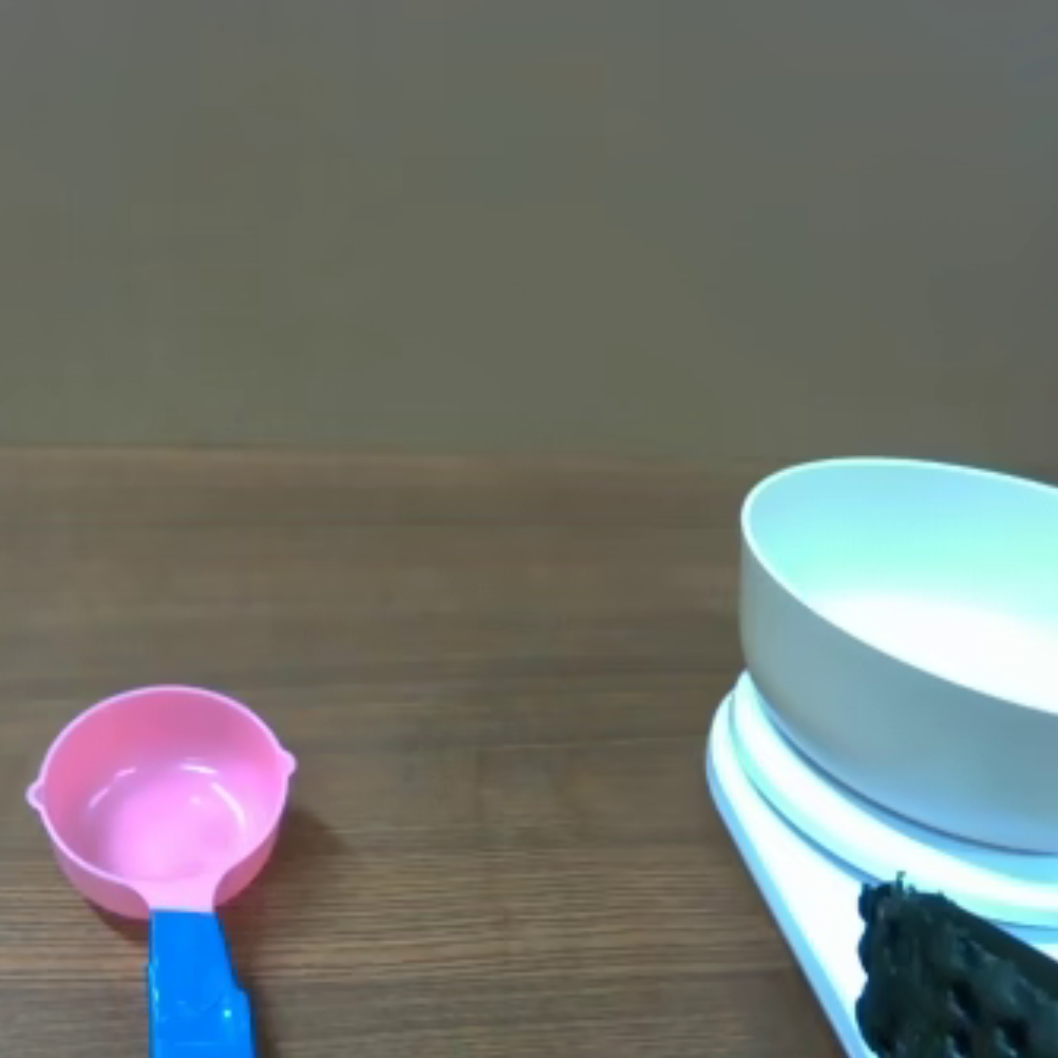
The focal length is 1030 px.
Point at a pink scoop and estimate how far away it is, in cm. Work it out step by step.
Pixel: (159, 790)
Edge pixels: (77, 885), (250, 712)
Apparent size = √((250 − 77)² + (885 − 712)²) = 245 px
Real size ≈ 7.6 cm
Depth = focal length × real size ÷ apparent size = 1030 × 7.6 ÷ 245 = 32.0 cm
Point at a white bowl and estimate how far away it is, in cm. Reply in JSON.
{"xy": [1031, 666], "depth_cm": 37.3}
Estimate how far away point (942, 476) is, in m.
0.389
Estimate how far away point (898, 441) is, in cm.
65.8
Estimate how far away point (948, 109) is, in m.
0.556
